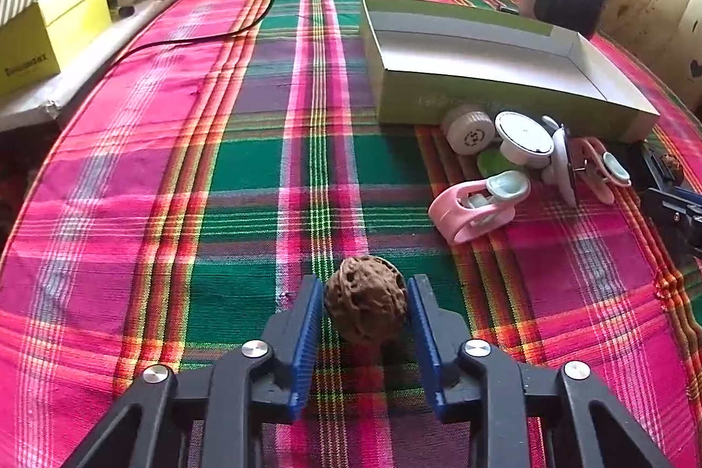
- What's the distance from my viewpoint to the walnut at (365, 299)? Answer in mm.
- About 103 mm.
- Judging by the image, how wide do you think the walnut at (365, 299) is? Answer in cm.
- About 2.7 cm.
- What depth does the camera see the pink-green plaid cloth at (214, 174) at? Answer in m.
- About 0.161 m.
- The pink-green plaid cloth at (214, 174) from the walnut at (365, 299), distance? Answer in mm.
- About 107 mm.
